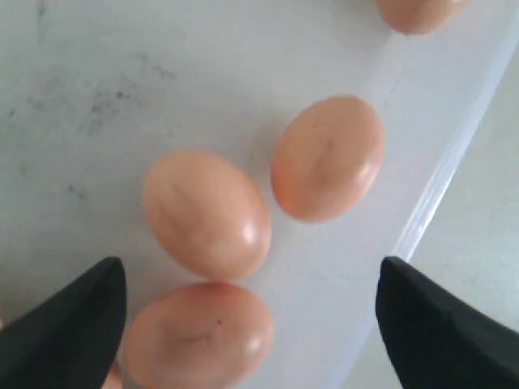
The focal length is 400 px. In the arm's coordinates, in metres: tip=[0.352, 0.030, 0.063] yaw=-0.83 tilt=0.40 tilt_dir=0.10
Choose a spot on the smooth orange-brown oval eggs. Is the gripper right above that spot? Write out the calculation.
Smooth orange-brown oval eggs: pixel (208, 211)
Going straight down, the gripper lands at: (238, 262)
Error right in the picture ≈ -0.012 m
Error up in the picture ≈ 0.019 m
Picture right, in the arm's axes = (cos(yaw), sin(yaw)) = (cos(-0.83), sin(-0.83)) = (0.675, -0.738)
Picture up, in the arm's axes = (-sin(yaw), cos(yaw)) = (0.738, 0.675)
Move = error right × picture right + error up × picture up = -0.012 × (0.675, -0.738) + 0.019 × (0.738, 0.675) = (0.006, 0.022) m
New position = tip + move = (0.352, 0.030) + (0.006, 0.022) = (0.358, 0.052) m
Length of the move = √(0.006² + 0.022²) = 0.023 m
Lined up (within 0.02 m)? 0.023 ≥ 0.02, so no
